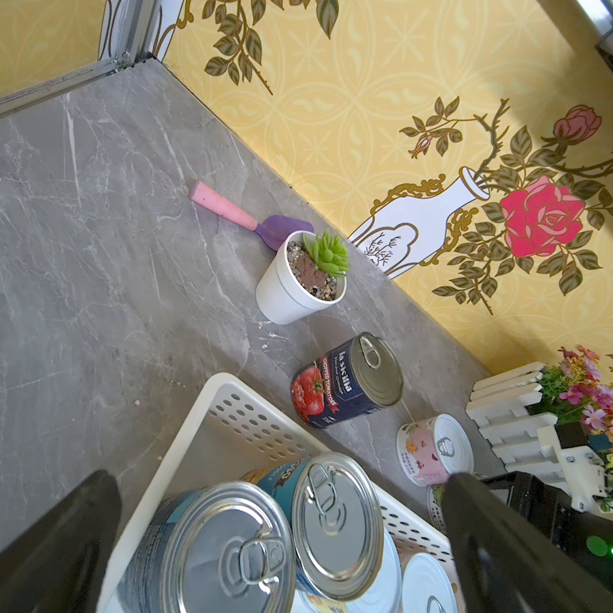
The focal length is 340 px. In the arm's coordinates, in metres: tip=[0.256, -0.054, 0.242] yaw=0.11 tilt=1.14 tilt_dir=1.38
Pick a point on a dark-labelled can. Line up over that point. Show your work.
Dark-labelled can: pixel (213, 560)
Where the gripper would land: (134, 517)
Gap right in the picture ≈ 0.043 m
Gap up in the picture ≈ -0.020 m
Picture right, in the arm's axes = (cos(yaw), sin(yaw)) = (cos(0.11), sin(0.11)) = (0.994, 0.110)
Picture up, in the arm's axes = (-sin(yaw), cos(yaw)) = (-0.110, 0.994)
Move = gap right · picture right + gap up · picture up = 0.043 · (0.994, 0.110) + (-0.020) · (-0.110, 0.994) = (0.045, -0.015) m
Target = tip + move = (0.256, -0.054) + (0.045, -0.015) = (0.301, -0.069) m
Length of the move = √(0.045² + (-0.015)²) = 0.047 m
Lined up before moving (within 0.02 m)? 0.047 ≥ 0.02, so no
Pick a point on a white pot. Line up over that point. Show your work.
White pot: pixel (288, 303)
Where the gripper would land: (134, 517)
Gap right in the picture ≈ 0.136 m
Gap up in the picture ≈ 0.203 m
Picture right, in the arm's axes = (cos(yaw), sin(yaw)) = (cos(0.11), sin(0.11)) = (0.994, 0.110)
Picture up, in the arm's axes = (-sin(yaw), cos(yaw)) = (-0.110, 0.994)
Move = gap right · picture right + gap up · picture up = 0.136 · (0.994, 0.110) + 0.203 · (-0.110, 0.994) = (0.113, 0.217) m
Target = tip + move = (0.256, -0.054) + (0.113, 0.217) = (0.369, 0.163) m
Length of the move = √(0.113² + 0.217²) = 0.245 m
Lined up before moving (within 0.02 m)? 0.245 ≥ 0.02, so no
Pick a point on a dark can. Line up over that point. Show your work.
Dark can: pixel (349, 384)
Where the gripper would land: (134, 517)
Gap right in the picture ≈ 0.178 m
Gap up in the picture ≈ 0.108 m
Picture right, in the arm's axes = (cos(yaw), sin(yaw)) = (cos(0.11), sin(0.11)) = (0.994, 0.110)
Picture up, in the arm's axes = (-sin(yaw), cos(yaw)) = (-0.110, 0.994)
Move = gap right · picture right + gap up · picture up = 0.178 · (0.994, 0.110) + 0.108 · (-0.110, 0.994) = (0.165, 0.127) m
Target = tip + move = (0.256, -0.054) + (0.165, 0.127) = (0.421, 0.073) m
Length of the move = √(0.165² + 0.127²) = 0.208 m
Lined up before moving (within 0.02 m)? 0.208 ≥ 0.02, so no
